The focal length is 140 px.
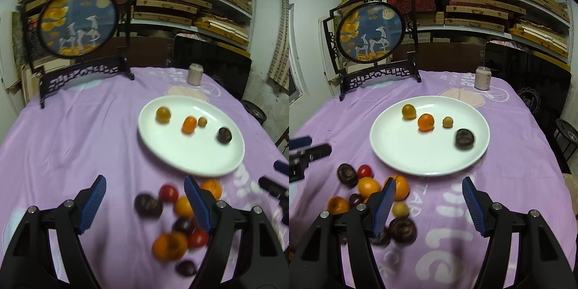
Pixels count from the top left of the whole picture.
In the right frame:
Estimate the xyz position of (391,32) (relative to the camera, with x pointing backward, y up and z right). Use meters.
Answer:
(-0.419, 0.478, -0.174)

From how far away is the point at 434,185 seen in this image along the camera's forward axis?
0.225 m

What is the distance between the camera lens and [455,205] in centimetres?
19.6

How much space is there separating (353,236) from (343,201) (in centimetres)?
16.7

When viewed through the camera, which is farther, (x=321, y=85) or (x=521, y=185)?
(x=321, y=85)

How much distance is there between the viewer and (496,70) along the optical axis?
95.6cm

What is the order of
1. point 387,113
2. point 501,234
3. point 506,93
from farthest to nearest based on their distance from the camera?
point 506,93 → point 387,113 → point 501,234

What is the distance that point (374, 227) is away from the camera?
60 mm

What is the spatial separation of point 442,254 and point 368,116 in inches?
15.16

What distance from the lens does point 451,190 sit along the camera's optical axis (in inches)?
8.50

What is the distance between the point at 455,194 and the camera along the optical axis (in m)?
0.209

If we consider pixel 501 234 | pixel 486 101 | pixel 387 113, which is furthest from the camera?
pixel 486 101

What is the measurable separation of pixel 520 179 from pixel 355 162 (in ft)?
1.083

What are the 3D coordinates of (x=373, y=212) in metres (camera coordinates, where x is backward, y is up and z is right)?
(-0.070, -0.041, -0.036)

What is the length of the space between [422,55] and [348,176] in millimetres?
1224

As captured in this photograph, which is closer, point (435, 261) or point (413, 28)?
point (435, 261)

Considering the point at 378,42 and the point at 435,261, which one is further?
the point at 378,42

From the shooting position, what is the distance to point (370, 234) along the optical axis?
0.057 metres

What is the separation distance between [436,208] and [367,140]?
22.1 centimetres

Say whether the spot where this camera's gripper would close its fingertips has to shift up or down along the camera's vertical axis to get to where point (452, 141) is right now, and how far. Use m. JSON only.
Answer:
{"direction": "up", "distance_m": 0.044}

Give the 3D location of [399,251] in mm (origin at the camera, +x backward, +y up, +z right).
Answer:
(-144, -150, -46)

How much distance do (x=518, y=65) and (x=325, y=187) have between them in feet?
4.507

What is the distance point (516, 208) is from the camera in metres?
0.178

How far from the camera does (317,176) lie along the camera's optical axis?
21.9 cm

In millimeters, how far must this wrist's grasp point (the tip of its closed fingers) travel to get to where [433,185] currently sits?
101

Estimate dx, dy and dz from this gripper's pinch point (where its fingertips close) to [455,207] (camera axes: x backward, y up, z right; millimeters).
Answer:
(-65, -59, 36)

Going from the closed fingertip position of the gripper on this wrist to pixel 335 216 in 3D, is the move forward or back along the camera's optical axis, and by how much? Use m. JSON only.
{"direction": "back", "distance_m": 0.068}
